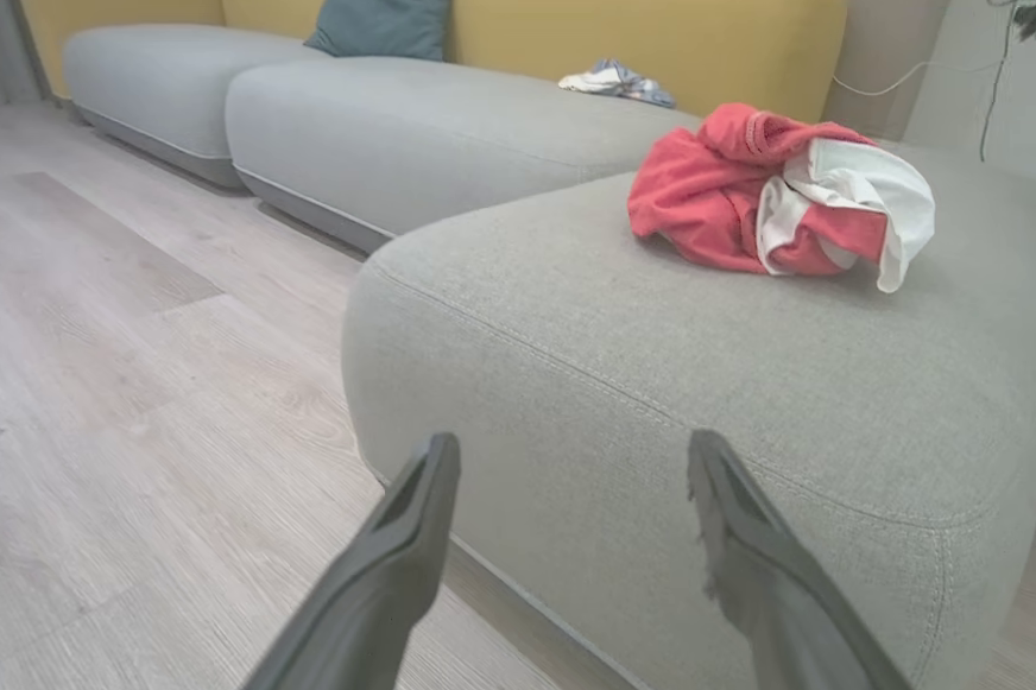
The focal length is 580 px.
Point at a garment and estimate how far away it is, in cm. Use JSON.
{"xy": [776, 196], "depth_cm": 44.2}
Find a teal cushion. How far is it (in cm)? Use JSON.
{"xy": [385, 6], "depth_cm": 153.6}
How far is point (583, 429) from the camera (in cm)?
38.0
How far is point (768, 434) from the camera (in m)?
0.334
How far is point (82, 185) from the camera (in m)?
1.607
